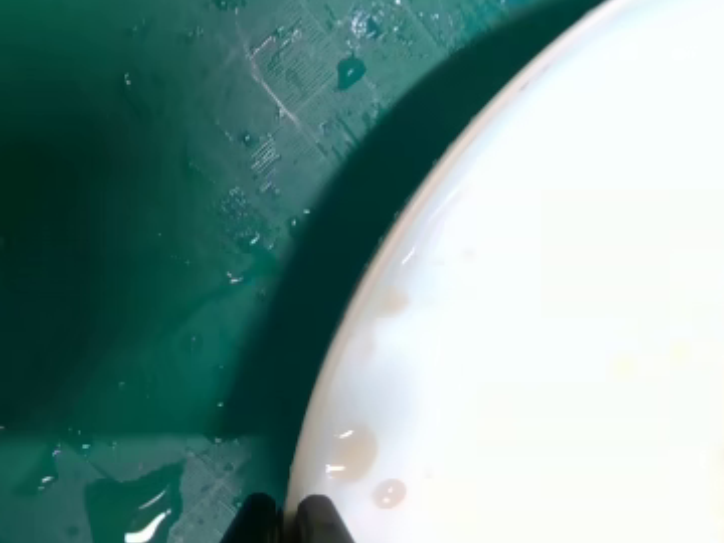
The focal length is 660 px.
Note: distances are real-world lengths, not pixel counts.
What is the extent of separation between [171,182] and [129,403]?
3.6 centimetres

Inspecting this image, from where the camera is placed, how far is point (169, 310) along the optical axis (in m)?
0.10

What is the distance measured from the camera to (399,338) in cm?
10.8

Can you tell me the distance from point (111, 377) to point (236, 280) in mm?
25

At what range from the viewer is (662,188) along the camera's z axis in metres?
0.12

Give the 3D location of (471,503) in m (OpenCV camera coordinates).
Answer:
(0.019, 0.041, 0.117)

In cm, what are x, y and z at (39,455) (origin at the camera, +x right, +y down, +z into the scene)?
(-5.2, 3.0, 9.9)

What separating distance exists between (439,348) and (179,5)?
2.64 inches

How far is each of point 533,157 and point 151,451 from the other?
0.08m

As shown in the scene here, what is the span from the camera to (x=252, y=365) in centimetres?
10.7

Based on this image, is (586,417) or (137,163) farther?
(586,417)

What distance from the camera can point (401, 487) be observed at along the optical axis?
0.367ft

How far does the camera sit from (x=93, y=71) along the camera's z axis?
9.2cm

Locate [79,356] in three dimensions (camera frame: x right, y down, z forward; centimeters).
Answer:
(-4.5, 1.3, 9.8)

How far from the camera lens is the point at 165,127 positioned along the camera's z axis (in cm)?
9.6

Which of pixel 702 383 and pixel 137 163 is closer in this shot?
pixel 137 163

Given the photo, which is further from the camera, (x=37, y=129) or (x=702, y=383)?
(x=702, y=383)

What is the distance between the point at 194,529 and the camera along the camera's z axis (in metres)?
0.11

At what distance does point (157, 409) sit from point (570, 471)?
7.5 centimetres

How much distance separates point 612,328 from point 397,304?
0.04 meters

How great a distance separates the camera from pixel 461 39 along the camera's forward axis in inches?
4.23
